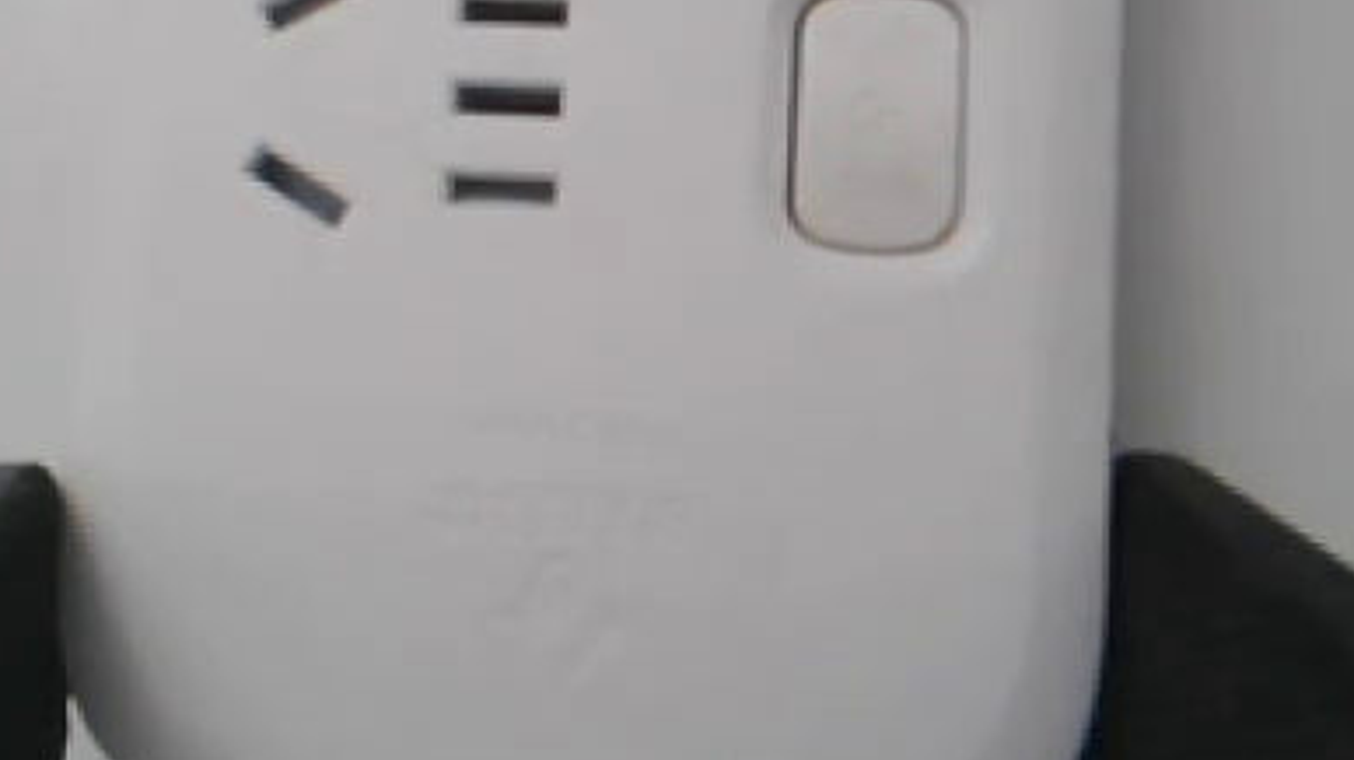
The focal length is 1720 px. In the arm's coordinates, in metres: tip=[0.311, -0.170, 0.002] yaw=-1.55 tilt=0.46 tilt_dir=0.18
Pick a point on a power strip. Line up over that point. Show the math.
Power strip: pixel (589, 450)
Spot straight below the gripper: (586, 655)
Gap right in the image ≈ 0.001 m
Gap up in the image ≈ 0.015 m
Image right, in the arm's axes = (cos(yaw), sin(yaw)) = (cos(-1.55), sin(-1.55)) = (0.021, -1.000)
Image up, in the arm's axes = (-sin(yaw), cos(yaw)) = (1.000, 0.021)
Move = gap right · image right + gap up · image up = 0.001 · (0.021, -1.000) + 0.015 · (1.000, 0.021) = (0.015, -0.001) m
Target = tip + move = (0.311, -0.170) + (0.015, -0.001) = (0.326, -0.171) m
Distance to move = √(0.015² + (-0.001)²) = 0.015 m
Lined up to begin with (within 0.02 m)? 0.015 < 0.02, so yes
